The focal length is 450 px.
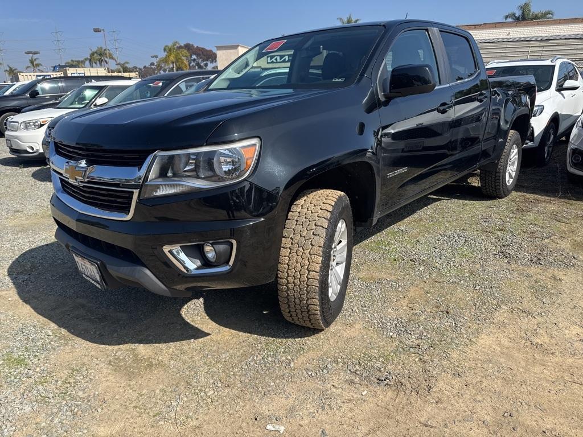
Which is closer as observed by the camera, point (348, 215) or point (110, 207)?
point (110, 207)

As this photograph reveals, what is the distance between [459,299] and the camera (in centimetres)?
305

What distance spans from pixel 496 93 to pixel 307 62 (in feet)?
7.68

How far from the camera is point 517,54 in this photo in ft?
68.4

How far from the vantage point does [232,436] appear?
1.98 m

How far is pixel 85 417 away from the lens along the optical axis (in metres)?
2.11

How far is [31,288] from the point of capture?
341 centimetres

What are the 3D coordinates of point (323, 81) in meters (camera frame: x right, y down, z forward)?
(0.21, -0.93, 3.03)

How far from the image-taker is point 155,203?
209 centimetres

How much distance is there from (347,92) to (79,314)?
2.28 metres

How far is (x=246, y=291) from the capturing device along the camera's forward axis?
326cm

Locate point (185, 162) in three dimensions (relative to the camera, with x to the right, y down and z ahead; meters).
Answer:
(-0.49, -0.26, 2.07)

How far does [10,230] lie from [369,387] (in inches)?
170

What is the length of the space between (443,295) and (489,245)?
1.14 m

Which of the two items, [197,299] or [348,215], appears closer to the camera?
[348,215]

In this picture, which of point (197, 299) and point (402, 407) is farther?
point (197, 299)

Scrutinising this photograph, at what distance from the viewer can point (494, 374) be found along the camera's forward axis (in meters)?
2.30

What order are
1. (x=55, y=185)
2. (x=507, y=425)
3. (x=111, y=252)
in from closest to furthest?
(x=507, y=425)
(x=111, y=252)
(x=55, y=185)

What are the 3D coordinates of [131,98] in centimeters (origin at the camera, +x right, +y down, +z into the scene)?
(-263, -197, 734)

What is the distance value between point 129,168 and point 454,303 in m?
2.21

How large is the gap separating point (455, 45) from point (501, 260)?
204 cm

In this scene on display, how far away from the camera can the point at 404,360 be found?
243 centimetres

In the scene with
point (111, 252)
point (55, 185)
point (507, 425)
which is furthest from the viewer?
point (55, 185)
